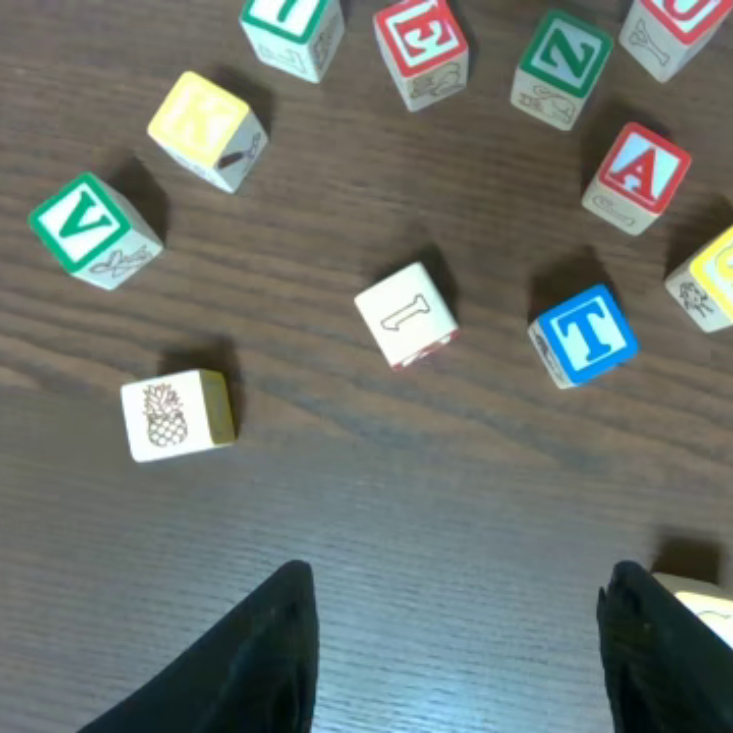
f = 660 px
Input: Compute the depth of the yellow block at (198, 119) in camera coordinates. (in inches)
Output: About 10.1 in
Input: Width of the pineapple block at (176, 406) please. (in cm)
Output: About 3.8 cm
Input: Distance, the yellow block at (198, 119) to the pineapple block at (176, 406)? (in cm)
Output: About 11.2 cm
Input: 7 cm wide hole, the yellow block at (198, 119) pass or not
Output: Yes
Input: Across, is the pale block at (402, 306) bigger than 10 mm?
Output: Yes
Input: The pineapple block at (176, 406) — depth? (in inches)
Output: About 9.7 in
